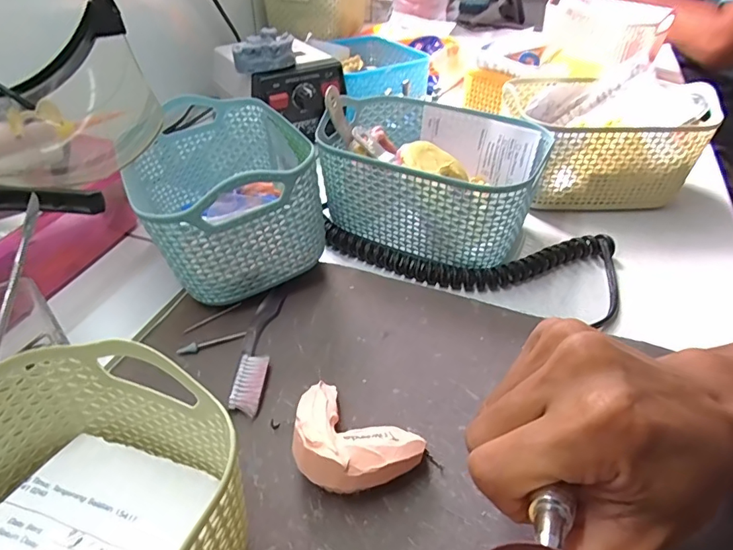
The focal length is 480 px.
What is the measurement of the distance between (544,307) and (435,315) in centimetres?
8.0

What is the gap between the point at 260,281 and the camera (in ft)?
1.056

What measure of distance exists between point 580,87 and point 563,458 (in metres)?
0.419

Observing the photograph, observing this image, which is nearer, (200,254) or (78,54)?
(200,254)

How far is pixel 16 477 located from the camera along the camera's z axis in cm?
21.1

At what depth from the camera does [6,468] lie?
20.6 centimetres

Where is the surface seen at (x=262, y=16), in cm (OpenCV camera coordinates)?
(-14.3, -35.5, 66.2)

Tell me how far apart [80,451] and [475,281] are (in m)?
0.259

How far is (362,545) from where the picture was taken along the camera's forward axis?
22.0 centimetres

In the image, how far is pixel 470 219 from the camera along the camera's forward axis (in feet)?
1.072

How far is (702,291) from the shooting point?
364 mm

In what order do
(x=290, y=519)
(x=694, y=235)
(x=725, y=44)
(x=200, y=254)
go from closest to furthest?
(x=290, y=519)
(x=200, y=254)
(x=694, y=235)
(x=725, y=44)

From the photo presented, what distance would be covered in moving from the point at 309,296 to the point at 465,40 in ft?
2.604

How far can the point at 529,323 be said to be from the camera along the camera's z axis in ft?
1.067

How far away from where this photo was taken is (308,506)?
23.3cm

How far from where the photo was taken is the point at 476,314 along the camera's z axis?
33.2 centimetres

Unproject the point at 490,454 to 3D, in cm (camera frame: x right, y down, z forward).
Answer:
(4.3, 6.2, 16.6)

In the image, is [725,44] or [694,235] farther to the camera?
[725,44]

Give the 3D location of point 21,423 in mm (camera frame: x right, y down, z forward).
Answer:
(-148, 64, 207)

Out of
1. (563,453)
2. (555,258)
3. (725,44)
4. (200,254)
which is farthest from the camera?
(725,44)

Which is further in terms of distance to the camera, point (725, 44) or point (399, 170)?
point (725, 44)

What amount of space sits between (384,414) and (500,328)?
10.3 centimetres

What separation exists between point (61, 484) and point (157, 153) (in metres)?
0.275
